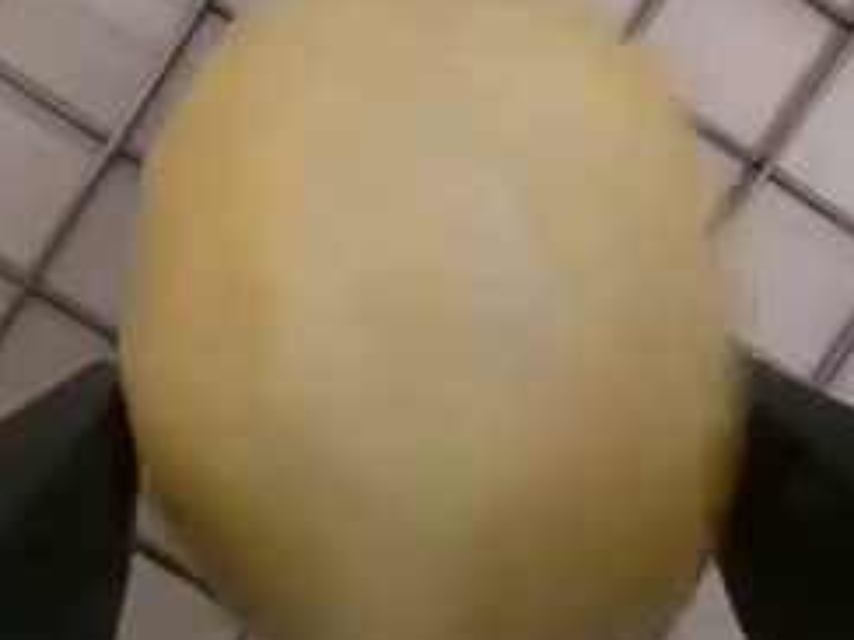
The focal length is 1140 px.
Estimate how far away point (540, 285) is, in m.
0.086
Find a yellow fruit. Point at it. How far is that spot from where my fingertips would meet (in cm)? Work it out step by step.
Where the fingertips would meet: at (412, 417), depth ≈ 10.9 cm
Yellow fruit: at (425, 316), depth ≈ 8.6 cm
Forward = object depth - fingertip depth = 8.6 - 10.9 = -2.3 cm
Right of the fingertips ≈ -0.1 cm
Down from the fingertips ≈ -1.2 cm
Straight-line distance = √(forward² + right² + down²) = √((-2.3)² + (-0.1)² + (-1.2)²) = 2.6 cm
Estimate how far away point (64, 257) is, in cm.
17.2
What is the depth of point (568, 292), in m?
0.087
